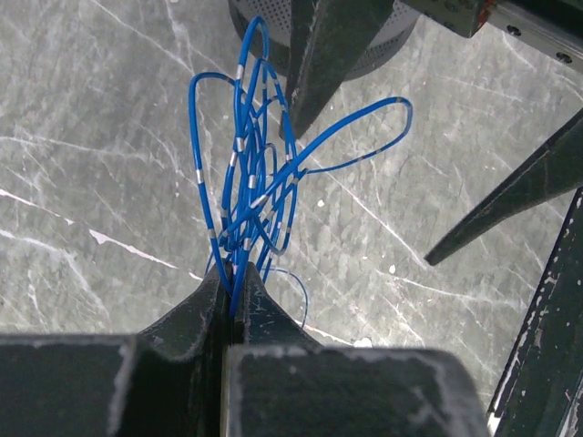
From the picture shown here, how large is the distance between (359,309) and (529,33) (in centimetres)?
29.0

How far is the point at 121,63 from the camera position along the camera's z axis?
401 mm

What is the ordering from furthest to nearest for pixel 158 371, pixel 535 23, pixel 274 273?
pixel 274 273, pixel 535 23, pixel 158 371

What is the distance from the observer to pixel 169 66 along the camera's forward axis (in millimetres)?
403

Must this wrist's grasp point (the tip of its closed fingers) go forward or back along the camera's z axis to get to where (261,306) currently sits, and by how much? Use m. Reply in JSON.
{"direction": "back", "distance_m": 0.051}

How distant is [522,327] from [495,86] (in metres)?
0.239

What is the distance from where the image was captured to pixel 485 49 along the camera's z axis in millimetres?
415

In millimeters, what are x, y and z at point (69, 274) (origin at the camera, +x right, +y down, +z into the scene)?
(-229, 58, 385)

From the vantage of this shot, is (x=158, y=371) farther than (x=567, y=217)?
No

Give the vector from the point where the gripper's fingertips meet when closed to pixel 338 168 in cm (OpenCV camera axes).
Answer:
(6.6, -6.8, 25.4)

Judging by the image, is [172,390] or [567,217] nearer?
[172,390]

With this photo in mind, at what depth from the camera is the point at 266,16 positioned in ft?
1.121

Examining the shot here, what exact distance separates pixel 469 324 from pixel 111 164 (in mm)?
393

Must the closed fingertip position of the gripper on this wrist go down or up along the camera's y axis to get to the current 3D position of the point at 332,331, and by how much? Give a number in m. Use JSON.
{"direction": "down", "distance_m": 0.093}

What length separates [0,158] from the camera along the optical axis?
1.279ft

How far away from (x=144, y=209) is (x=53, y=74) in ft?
0.590

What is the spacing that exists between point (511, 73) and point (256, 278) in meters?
0.407

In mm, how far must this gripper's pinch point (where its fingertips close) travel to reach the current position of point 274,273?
247

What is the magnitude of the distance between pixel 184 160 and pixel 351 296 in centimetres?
21.6

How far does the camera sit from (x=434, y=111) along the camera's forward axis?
0.409 m

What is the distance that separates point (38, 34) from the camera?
0.400 m

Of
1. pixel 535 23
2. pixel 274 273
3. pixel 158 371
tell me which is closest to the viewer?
pixel 158 371

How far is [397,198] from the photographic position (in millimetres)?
402

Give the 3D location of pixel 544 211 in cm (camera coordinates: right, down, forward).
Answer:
(24.5, -0.7, 40.6)

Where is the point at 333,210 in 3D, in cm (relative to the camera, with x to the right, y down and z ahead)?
(4.1, -0.8, 39.9)

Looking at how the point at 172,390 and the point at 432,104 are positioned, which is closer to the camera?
the point at 172,390

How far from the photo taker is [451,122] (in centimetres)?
40.9
